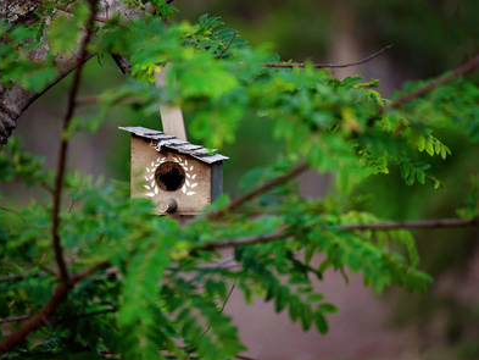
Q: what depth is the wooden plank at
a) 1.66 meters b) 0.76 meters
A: a)
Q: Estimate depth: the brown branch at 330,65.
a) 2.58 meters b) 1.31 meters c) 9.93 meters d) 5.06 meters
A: b)
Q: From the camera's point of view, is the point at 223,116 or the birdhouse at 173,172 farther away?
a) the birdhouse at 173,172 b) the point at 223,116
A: a)
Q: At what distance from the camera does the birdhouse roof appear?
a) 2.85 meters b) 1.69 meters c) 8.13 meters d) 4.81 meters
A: b)
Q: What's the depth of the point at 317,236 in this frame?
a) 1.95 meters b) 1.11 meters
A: b)
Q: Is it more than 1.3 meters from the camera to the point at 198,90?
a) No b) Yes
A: a)
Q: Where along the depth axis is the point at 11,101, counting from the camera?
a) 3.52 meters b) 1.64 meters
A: b)
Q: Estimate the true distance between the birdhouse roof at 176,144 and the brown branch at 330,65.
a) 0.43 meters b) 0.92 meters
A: a)
